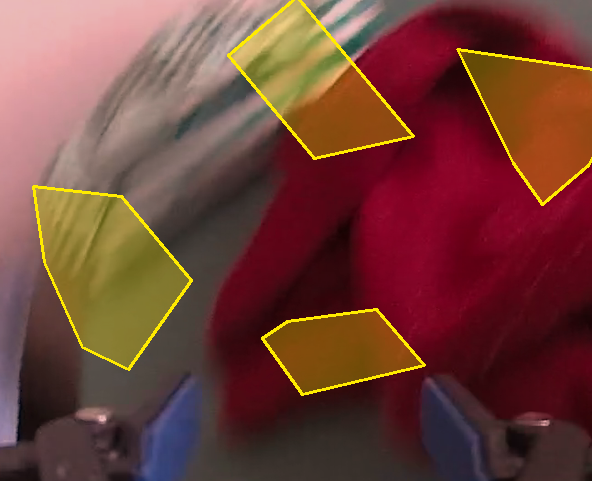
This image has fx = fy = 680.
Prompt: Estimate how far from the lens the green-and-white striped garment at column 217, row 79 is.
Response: Looks like 0.466 meters.

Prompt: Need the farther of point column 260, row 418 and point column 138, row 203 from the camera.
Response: That's point column 138, row 203.

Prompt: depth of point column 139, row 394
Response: Its depth is about 0.438 meters.

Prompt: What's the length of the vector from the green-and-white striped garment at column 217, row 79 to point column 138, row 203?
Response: approx 0.106 meters

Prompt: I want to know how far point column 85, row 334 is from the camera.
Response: Its depth is about 0.522 meters.

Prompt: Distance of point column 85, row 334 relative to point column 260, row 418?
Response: They're about 0.223 meters apart.

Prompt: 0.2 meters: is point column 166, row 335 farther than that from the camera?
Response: Yes.

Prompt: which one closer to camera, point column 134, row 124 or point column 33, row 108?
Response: It looks like point column 134, row 124 is nearer.

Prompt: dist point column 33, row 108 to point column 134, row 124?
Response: That's roughly 0.261 meters.

